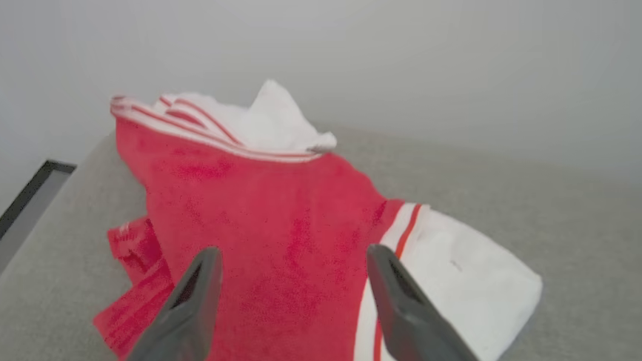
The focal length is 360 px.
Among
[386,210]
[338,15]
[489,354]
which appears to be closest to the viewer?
[489,354]

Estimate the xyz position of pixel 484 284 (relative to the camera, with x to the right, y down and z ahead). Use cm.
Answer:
(9.8, 6.2, 22.2)

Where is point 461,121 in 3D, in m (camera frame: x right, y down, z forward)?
(0.146, -0.061, 0.398)

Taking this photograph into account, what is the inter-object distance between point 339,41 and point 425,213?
0.202m

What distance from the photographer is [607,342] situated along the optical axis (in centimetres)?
23.1

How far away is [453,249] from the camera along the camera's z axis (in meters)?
0.238

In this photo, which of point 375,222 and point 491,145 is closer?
point 375,222

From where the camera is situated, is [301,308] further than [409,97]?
No

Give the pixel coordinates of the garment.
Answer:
[283, 242]

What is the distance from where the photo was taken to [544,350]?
22.3cm

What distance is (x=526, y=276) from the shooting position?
0.747 feet

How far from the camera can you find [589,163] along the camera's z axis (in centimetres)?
40.1

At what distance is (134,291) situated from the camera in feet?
0.747

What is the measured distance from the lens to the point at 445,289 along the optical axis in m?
0.220

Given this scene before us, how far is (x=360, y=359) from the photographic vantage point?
18.1 cm

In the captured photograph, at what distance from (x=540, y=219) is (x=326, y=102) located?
0.243 m

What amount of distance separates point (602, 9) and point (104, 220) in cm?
43.2

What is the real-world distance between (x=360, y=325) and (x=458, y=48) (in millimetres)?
271
